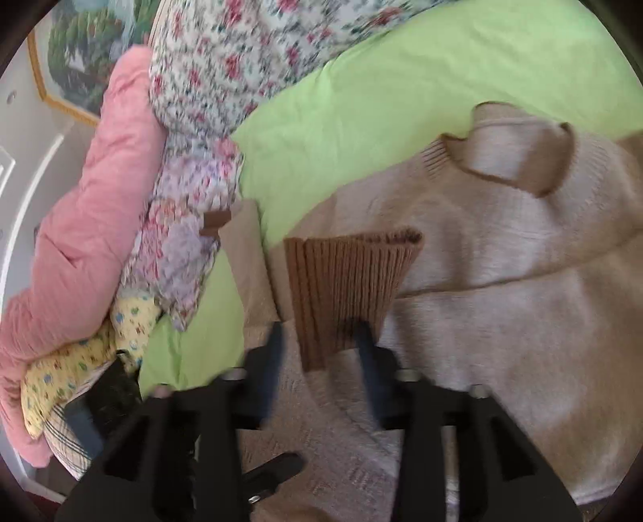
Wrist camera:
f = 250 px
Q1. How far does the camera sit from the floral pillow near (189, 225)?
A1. 491 millimetres

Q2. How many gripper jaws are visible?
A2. Two

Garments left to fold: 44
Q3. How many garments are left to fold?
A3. There are 44 garments left to fold.

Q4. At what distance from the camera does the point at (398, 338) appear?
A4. 131 millimetres

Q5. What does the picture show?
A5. A black gripper is over a beige sweater with a brown ribbed cuff, lying on a light green sheet beside floral and pink bedding.

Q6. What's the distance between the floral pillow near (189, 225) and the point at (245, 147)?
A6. 208 millimetres

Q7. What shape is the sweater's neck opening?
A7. Rounded

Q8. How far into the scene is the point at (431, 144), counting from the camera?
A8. 172 millimetres

